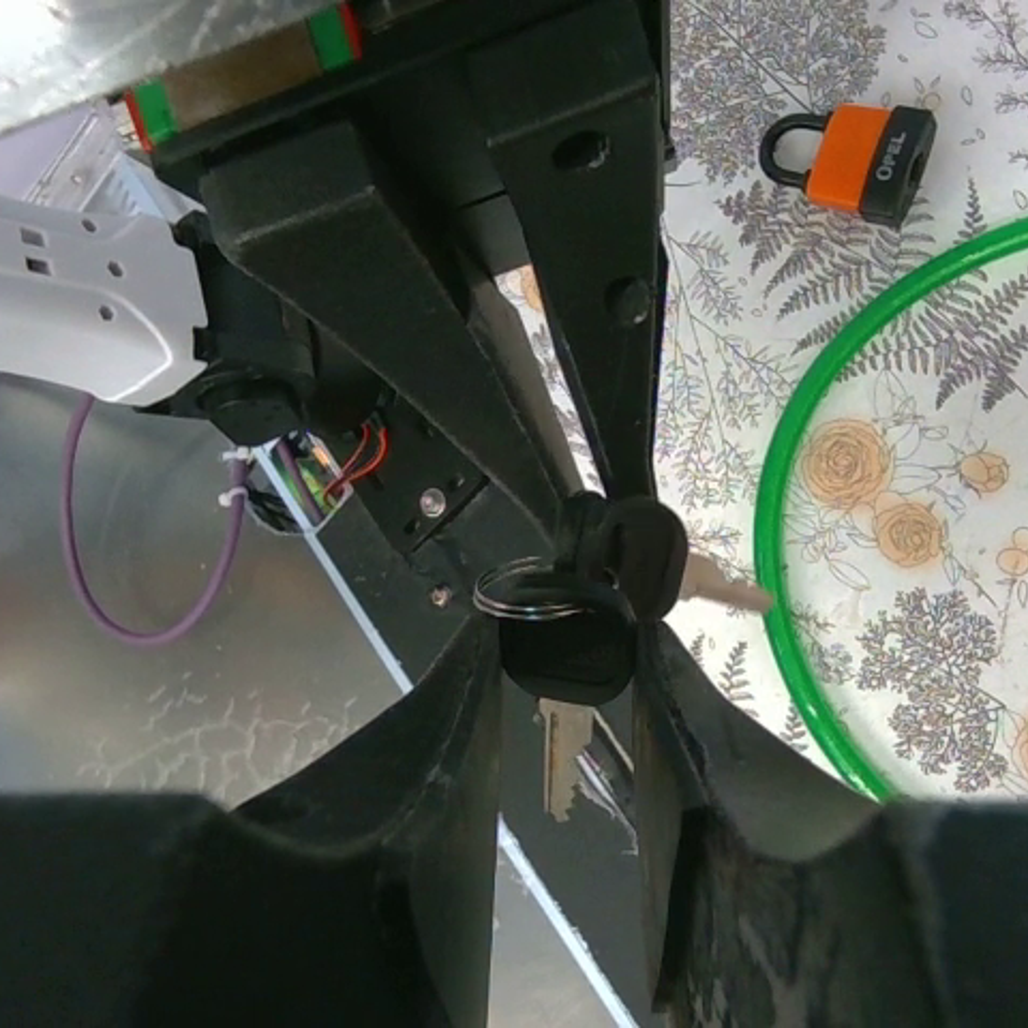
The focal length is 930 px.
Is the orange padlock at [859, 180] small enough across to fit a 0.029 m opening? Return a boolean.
false

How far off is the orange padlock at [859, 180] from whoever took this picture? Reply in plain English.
The distance between the lens and the orange padlock at [859, 180] is 0.386 m.

